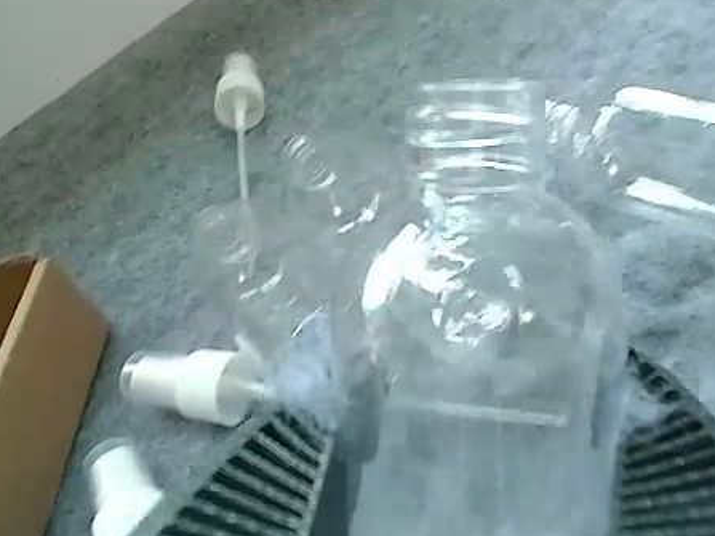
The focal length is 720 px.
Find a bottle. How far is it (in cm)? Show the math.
Position in the image: (501, 413)
Edge pixels: (375, 356), (621, 373)
Apparent size = √((621 − 375)² + (373 − 356)²) = 247 px
Actual size ≈ 3.7 cm
Depth = focal length × actual size / apparent size = 720 × 3.7 / 247 = 10.8 cm
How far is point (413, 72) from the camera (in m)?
0.33
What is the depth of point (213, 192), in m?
0.32
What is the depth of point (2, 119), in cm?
41.0
